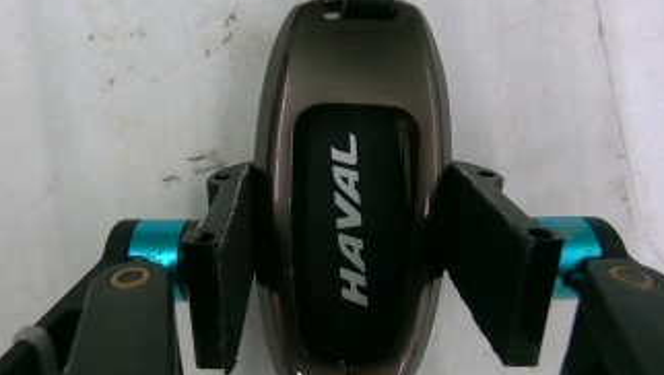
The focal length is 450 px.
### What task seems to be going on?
The gripper seems to be grasping a Haval key fob between its two fingers.

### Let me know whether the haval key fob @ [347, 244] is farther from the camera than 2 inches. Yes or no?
yes

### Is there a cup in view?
No, there is no cup in view.

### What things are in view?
A Haval key fob and two black gripper fingers with teal joints are in view, over a whitish surface with dark marks.

